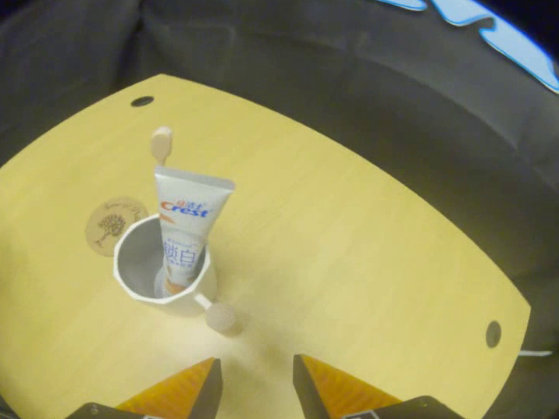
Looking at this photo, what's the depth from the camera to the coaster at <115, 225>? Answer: about 11.7 inches
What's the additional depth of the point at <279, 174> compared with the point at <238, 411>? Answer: about 8.7 inches
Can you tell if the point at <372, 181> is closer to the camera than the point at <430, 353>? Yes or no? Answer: no
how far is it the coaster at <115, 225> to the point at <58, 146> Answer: about 14.2 inches
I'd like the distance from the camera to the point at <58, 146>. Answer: about 16.2 inches
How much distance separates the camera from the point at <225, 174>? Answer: about 14.9 inches
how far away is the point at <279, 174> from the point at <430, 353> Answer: about 13.9 inches
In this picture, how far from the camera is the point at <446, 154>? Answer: about 14.0 inches
